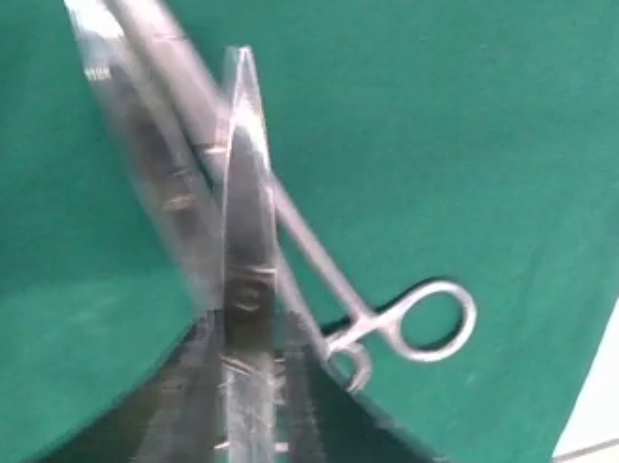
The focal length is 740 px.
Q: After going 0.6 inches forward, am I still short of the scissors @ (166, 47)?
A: yep
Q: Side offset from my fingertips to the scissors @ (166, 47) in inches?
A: 0.6 to the left
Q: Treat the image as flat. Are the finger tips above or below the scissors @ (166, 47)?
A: below
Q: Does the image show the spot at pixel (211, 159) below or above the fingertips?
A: above
